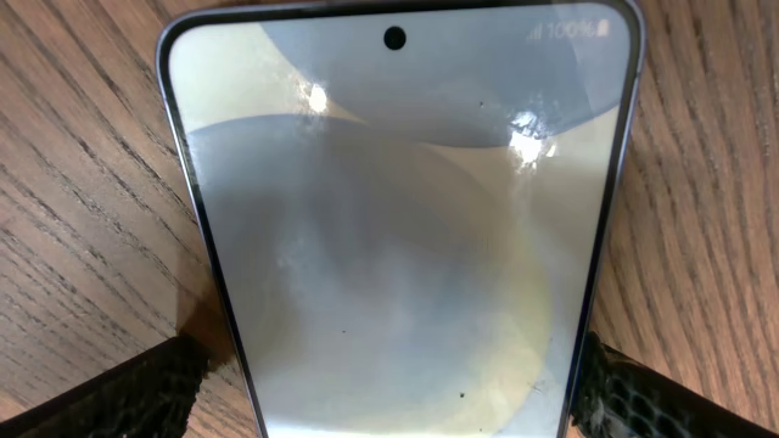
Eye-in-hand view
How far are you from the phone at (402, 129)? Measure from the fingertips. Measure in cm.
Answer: Around 6 cm, I'd say.
